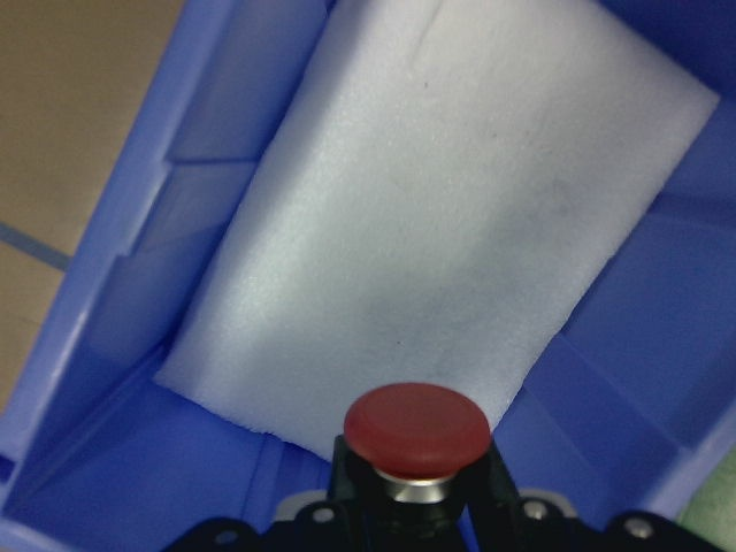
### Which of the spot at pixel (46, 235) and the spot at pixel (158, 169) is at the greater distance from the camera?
spot at pixel (46, 235)

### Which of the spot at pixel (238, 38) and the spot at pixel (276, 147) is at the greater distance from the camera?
spot at pixel (276, 147)

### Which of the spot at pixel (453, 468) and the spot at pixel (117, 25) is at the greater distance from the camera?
spot at pixel (117, 25)

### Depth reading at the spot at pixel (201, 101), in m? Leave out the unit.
0.147

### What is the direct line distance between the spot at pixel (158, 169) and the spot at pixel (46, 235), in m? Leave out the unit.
0.182

